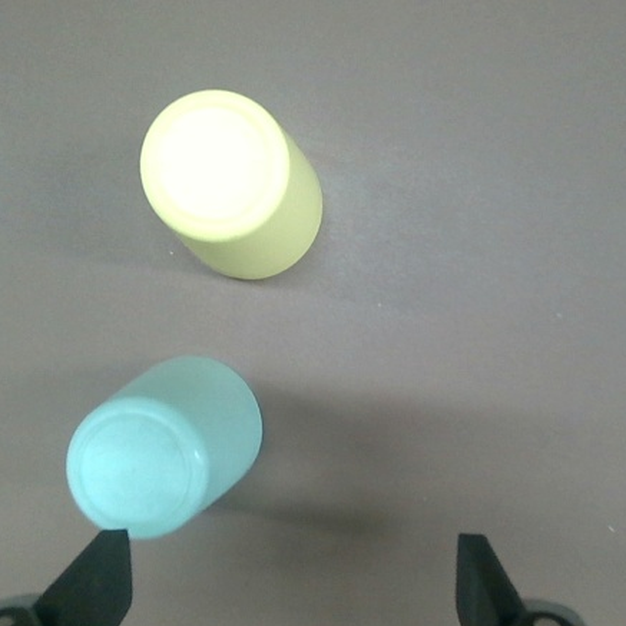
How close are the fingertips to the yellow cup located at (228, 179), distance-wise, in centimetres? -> It measures 13.0 centimetres.
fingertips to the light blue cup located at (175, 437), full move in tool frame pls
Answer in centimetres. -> Shift 4.8 centimetres left, 2.1 centimetres up and 4.5 centimetres forward.
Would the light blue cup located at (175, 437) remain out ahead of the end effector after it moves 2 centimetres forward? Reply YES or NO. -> YES
